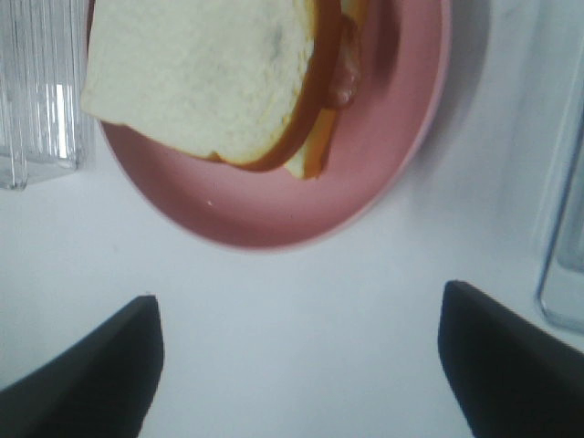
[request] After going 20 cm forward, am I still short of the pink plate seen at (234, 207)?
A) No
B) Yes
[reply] A)
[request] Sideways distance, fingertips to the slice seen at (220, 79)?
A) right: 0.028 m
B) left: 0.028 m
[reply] B)
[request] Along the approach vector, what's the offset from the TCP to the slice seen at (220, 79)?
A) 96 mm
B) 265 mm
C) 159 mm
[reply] A)
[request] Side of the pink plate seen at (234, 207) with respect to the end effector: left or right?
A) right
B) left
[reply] B)
